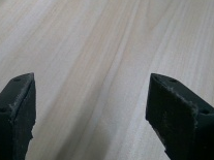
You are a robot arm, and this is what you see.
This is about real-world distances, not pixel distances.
Operator: dist point (24, 71) to point (78, 76)? Tell me briefly.
Robot: About 3.3 cm, straight-line.
Operator: is the camera less than 30 cm away from point (87, 55)
(yes/no)
Robot: Yes
Operator: Which is nearer to the camera, would you say: point (196, 52) or point (78, 76)? Tell me briefly.
Robot: Going with point (78, 76).
